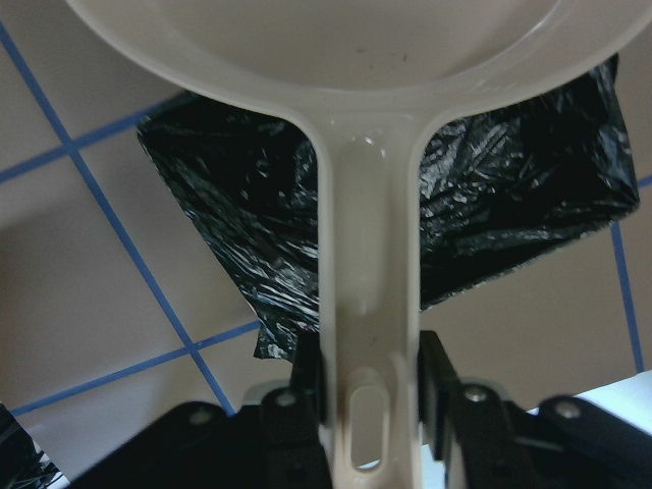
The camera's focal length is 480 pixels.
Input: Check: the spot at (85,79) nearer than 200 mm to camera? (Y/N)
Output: N.
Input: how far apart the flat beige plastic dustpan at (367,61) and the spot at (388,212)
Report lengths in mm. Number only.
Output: 81
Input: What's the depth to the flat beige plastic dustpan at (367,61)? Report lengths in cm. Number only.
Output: 19.9
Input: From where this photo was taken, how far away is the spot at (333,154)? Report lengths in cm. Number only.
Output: 15.2
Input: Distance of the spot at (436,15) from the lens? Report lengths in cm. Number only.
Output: 19.6
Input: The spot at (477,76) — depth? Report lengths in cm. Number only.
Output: 18.7
